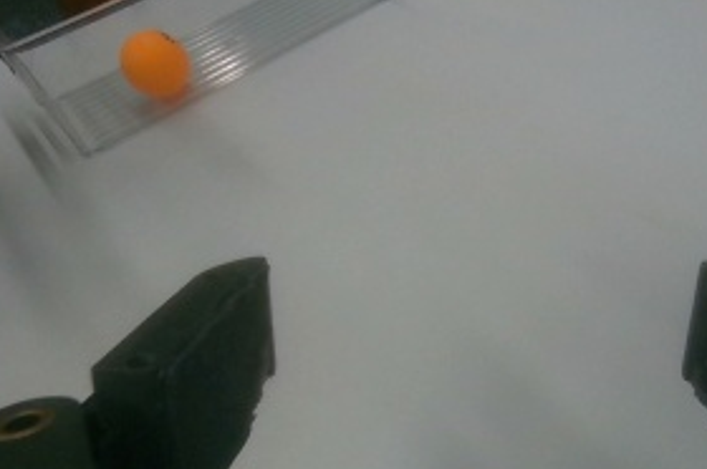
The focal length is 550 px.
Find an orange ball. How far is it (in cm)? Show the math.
Location: (155, 64)
Edge pixels: (156, 31), (156, 97)
Size in the image = 97 − 31 = 66 px
Actual size ≈ 3.9 cm
Distance = focal length × actual size ÷ size in the image = 550 × 3.9 ÷ 66 = 32.5 cm
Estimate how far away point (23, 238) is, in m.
0.292
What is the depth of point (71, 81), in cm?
31.3
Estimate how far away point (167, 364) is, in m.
0.063
